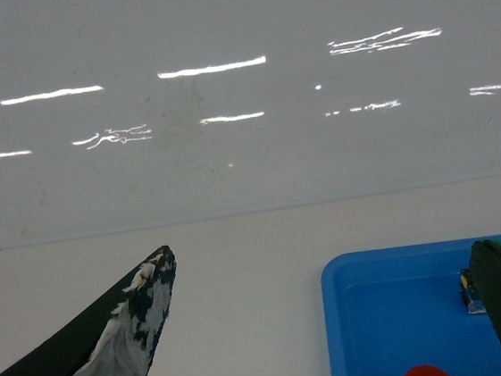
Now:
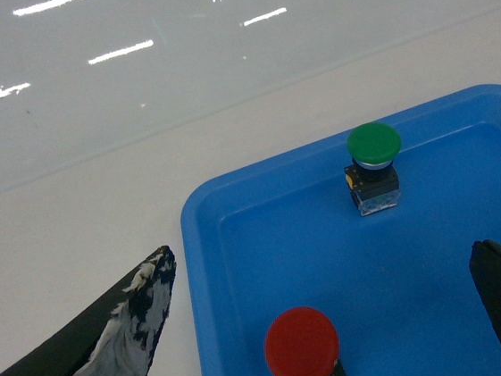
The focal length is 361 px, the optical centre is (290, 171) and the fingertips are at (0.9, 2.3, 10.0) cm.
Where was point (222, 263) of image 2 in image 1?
[348, 323]
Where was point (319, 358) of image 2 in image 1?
out of view
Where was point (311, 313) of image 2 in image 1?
[436, 370]
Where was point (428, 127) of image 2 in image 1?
out of view
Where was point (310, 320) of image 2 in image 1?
[436, 374]
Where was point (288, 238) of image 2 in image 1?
[403, 315]
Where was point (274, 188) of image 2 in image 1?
[395, 272]
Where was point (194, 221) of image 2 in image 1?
[332, 282]
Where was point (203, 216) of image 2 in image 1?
[338, 281]
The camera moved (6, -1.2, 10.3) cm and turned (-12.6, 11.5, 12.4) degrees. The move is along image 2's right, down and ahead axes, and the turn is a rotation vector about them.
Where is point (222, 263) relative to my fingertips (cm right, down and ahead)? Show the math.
In image 1: (348, 323)
Lens distortion: small
Without the rotation = (348, 323) rotated by (12.6, -11.5, -12.4) degrees = (295, 228)
Parallax in x = 295 − 222 = 73 px
Pixels from centre = 295 − 290 = 5 px
Depth = (focal length × move right − pixels from centre × move ahead) / parallax = (361 × 6 − 5 × 10.3) / 73 = (2166 − 51.5) / 73 = 2114.5 / 73 = 29.0 cm
Right of the camera = (x − centre x) × depth / focal length = (222 − 290) × 29.0 / 361 = -5.5 cm
Down from the camera = (y − centre y) × depth / focal length = (263 − 171) × 29.0 / 361 = 7.4 cm
Offset = (right, down, depth) − fingertips = (-5.5, 7.4, 29.0) − (0.9, 2.3, 10.0) = (-6.4, 5.1, 19.0) cm
Would closing now pinch that exact spot? no
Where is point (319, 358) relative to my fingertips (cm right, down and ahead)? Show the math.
In image 1: out of view, so can't triangulate
Depth by eye ≈ 17.3 cm
Right of the camera = (x − centre x) × depth / focal length = (319 − 290) × 17.3 / 361 = 1.4 cm
Down from the camera = (y − centre y) × depth / focal length = (358 − 171) × 17.3 / 361 = 9.0 cm
Offset = (right, down, depth) − fingertips = (1.4, 9.0, 17.3) − (0.9, 2.3, 10.0) = (0.5, 6.7, 7.3) cm
Would closing now pinch that exact spot? no
